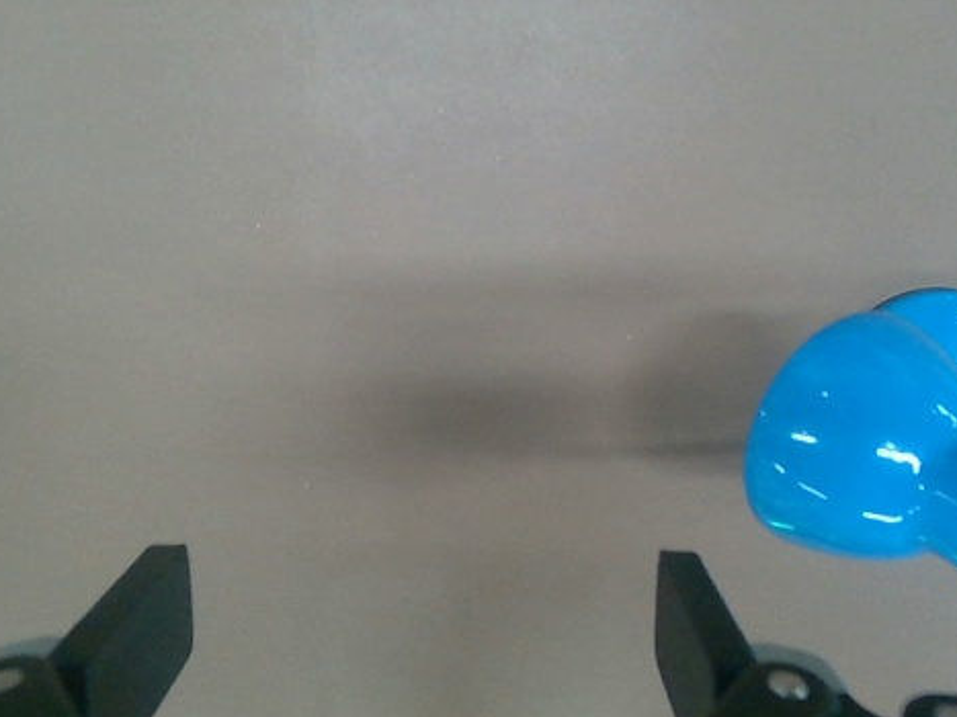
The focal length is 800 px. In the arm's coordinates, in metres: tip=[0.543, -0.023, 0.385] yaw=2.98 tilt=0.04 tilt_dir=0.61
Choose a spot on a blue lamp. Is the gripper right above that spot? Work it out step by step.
Blue lamp: at (882, 451)
Going straight down, the gripper lands at: (480, 284)
Offset right in the image ≈ 0.169 m
Offset up in the image ≈ -0.033 m
Image right, in the arm's axes = (cos(yaw), sin(yaw)) = (cos(2.98), sin(2.98)) = (-0.987, 0.161)
Image up, in the arm's axes = (-sin(yaw), cos(yaw)) = (-0.161, -0.987)
Move = offset right × image right + offset up × image up = 0.169 × (-0.987, 0.161) + (-0.033) × (-0.161, -0.987) = (-0.161, 0.060) m
Goal = tip + move = (0.543, -0.023) + (-0.161, 0.060) = (0.382, 0.037) m
Distance to move = √((-0.161)² + 0.060²) = 0.172 m
Lined up (within 0.02 m)? 0.172 ≥ 0.02, so no
